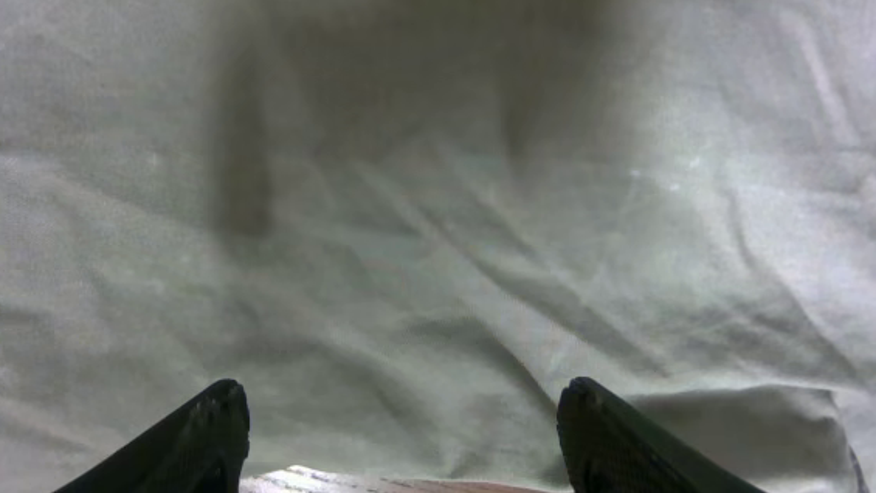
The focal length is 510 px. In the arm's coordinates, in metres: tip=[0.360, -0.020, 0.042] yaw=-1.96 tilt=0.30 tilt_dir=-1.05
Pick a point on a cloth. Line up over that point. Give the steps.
Cloth: at (403, 182)
Going straight down, the gripper lands at: (369, 303)
Gap right in the image ≈ 0.010 m
Gap up in the image ≈ 0.036 m
Image right, in the arm's axes = (cos(yaw), sin(yaw)) = (cos(-1.96), sin(-1.96)) = (-0.379, -0.925)
Image up, in the arm's axes = (-sin(yaw), cos(yaw)) = (0.925, -0.379)
Move = gap right · image right + gap up · image up = 0.010 · (-0.379, -0.925) + 0.036 · (0.925, -0.379) = (0.030, -0.023) m
New position = tip + move = (0.360, -0.020) + (0.030, -0.023) = (0.390, -0.043) m
Distance to move = √(0.030² + (-0.023)²) = 0.038 m
Lined up already (within 0.02 m)? 0.038 ≥ 0.02, so no
